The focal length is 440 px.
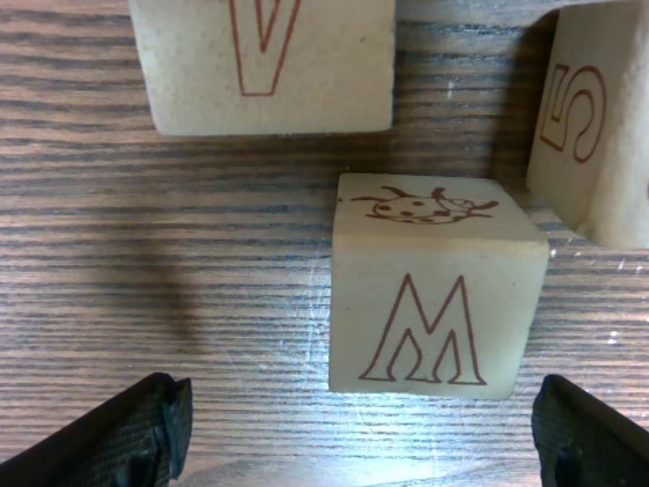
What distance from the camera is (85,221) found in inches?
3.84

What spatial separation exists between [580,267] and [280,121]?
0.244ft

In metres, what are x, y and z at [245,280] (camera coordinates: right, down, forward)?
(-0.018, 0.008, 0.101)

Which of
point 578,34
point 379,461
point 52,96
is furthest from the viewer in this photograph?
point 379,461

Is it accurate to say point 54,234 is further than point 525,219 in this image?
Yes

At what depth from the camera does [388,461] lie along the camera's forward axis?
12.4cm

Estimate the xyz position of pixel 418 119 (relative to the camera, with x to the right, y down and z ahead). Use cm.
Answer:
(1.8, -2.3, 8.2)

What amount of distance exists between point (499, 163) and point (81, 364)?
0.112 metres

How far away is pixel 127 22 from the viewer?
0.079 meters

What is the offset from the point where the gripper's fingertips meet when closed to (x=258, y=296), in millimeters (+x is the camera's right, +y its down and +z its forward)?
(-19, -22, 7)

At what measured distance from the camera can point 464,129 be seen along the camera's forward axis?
0.082 meters

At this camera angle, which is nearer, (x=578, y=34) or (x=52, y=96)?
(x=578, y=34)

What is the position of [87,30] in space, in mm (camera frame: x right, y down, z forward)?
(-42, -38, 80)

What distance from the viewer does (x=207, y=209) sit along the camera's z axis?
0.094 meters

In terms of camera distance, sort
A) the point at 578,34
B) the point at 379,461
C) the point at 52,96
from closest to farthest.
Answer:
the point at 578,34, the point at 52,96, the point at 379,461

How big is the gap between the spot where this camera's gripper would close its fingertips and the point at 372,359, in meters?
0.030

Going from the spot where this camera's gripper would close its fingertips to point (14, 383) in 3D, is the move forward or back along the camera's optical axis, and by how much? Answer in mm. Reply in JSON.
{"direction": "forward", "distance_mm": 26}

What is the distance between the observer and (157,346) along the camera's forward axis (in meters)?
0.112

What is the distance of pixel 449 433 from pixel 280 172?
0.273ft

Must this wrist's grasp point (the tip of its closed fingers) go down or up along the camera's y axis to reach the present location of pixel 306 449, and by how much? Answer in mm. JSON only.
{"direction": "down", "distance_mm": 24}

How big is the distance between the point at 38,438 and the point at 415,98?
140 mm

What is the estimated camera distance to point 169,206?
9.4 centimetres

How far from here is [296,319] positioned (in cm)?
10.4

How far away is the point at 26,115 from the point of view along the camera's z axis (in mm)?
88

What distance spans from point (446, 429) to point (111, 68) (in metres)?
0.115

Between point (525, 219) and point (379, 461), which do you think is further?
point (379, 461)

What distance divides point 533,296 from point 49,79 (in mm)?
93
